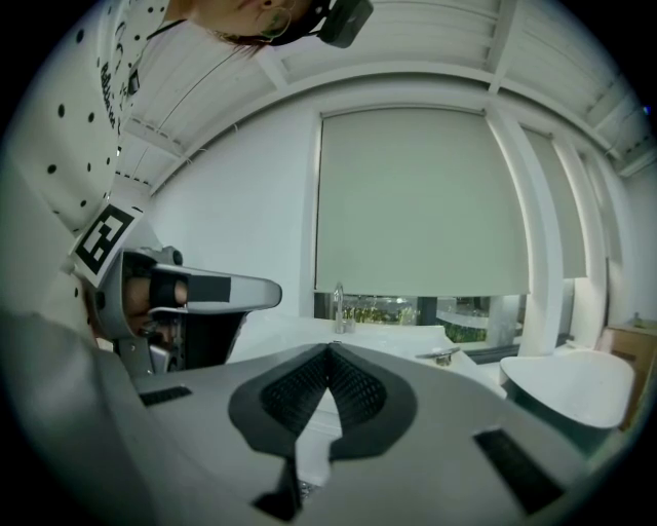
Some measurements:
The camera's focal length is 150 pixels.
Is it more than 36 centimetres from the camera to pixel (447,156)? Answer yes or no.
Yes.
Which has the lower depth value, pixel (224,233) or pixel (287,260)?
Pixel (287,260).
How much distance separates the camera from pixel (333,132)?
106.3 centimetres.
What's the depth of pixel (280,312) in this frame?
88.8 centimetres.
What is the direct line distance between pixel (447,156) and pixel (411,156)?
26.9 centimetres.
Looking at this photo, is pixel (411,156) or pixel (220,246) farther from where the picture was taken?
Pixel (220,246).
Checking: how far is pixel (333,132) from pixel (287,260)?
115.2 centimetres.
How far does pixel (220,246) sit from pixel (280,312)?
75.5 centimetres.
